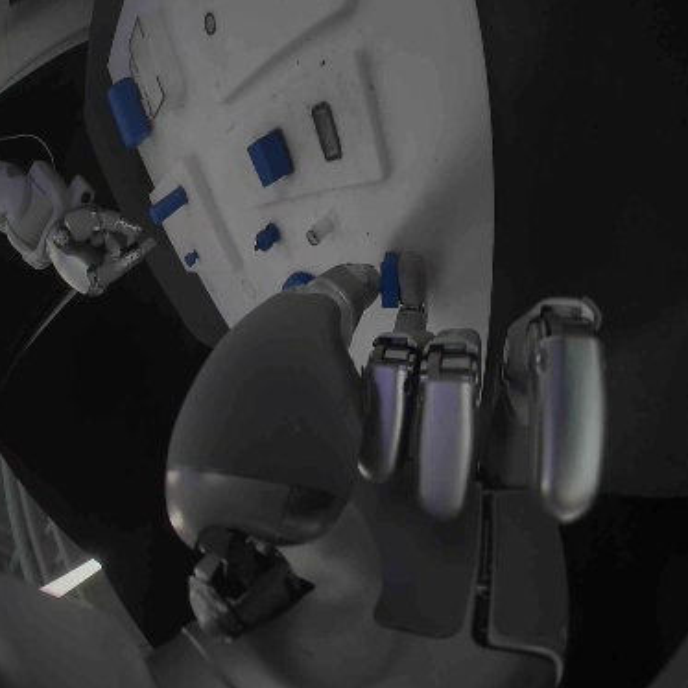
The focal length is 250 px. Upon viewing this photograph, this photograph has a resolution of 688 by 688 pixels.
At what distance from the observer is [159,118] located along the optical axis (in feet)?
0.55

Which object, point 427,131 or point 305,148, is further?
point 305,148

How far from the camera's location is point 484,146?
8.1 cm

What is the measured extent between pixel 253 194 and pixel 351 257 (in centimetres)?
8.1

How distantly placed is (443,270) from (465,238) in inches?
0.85

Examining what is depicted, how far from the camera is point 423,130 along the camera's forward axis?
0.296ft

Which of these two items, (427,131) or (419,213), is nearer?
(427,131)

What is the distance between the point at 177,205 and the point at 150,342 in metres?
0.48

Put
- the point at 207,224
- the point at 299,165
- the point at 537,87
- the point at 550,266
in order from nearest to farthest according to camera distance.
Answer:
the point at 537,87 < the point at 550,266 < the point at 299,165 < the point at 207,224

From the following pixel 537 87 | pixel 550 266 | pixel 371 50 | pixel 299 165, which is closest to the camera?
pixel 537 87

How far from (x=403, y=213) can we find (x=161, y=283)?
2.093 ft

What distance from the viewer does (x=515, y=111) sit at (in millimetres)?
67

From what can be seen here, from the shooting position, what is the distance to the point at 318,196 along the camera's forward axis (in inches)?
5.64

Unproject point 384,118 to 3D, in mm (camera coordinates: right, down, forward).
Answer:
(19, -83, 95)

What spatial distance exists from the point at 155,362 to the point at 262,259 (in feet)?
1.71

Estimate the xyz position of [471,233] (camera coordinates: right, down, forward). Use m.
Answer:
(0.063, -0.043, 0.109)

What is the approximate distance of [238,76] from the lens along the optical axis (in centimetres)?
10.3

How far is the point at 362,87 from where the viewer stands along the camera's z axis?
0.275ft

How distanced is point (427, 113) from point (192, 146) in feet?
0.66

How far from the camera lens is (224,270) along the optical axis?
0.24 metres

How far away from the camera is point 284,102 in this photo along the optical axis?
0.10m

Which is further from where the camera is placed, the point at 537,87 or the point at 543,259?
the point at 543,259

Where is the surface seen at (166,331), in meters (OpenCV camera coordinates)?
(-0.467, -0.016, 0.564)
